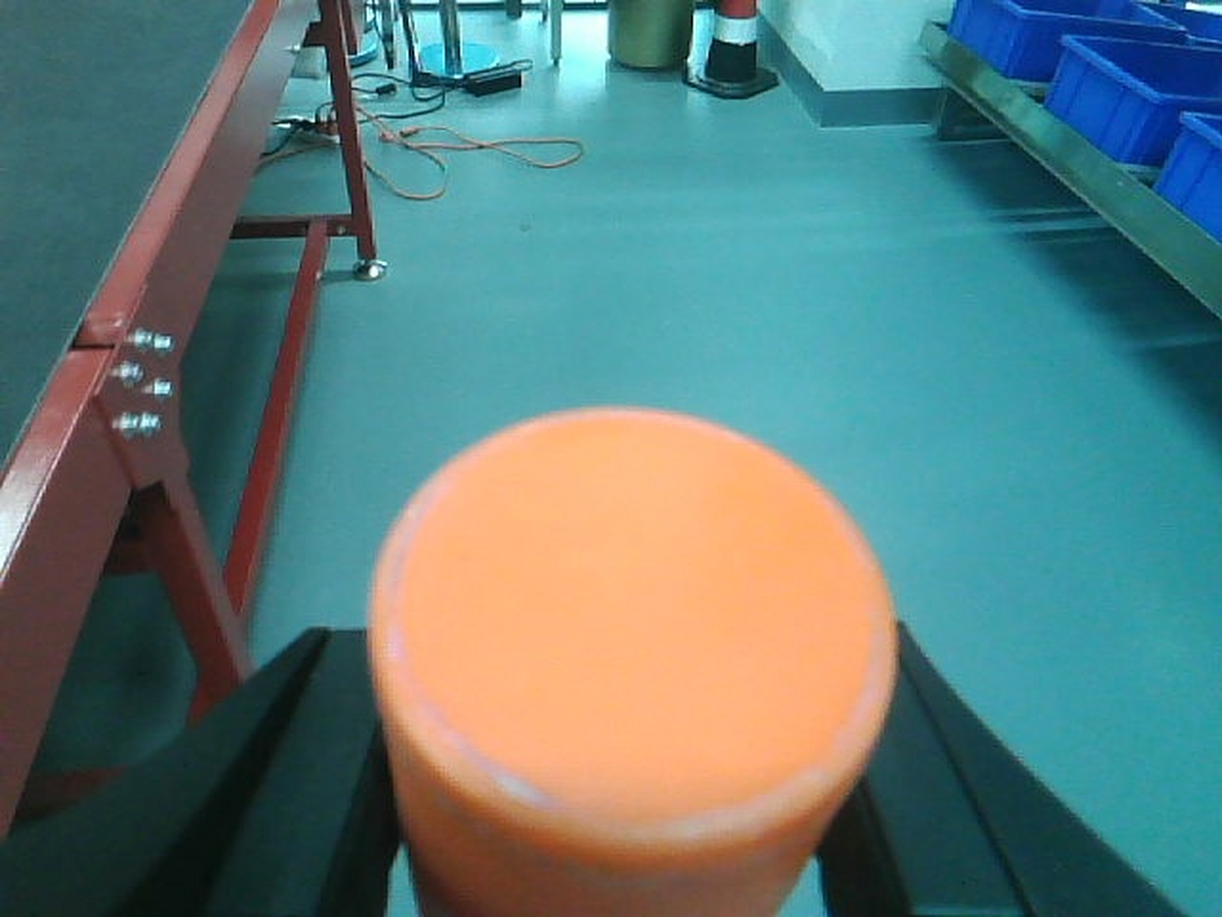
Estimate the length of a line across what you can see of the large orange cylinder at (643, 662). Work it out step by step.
True size ≈ 4.6 cm
Edges: (371, 662), (896, 662)
Apparent size = 896 - 371 = 525 px
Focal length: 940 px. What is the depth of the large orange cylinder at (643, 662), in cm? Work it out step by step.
Depth = focal length * true size / apparent size = 940 * 4.6 / 525 = 8.2 cm
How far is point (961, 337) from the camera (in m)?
2.030
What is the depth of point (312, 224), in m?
2.115
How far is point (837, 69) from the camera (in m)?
2.735
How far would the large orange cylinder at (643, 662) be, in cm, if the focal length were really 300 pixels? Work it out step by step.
Depth = focal length * true size / apparent size = 300 * 4.6 / 525 = 2.6 cm
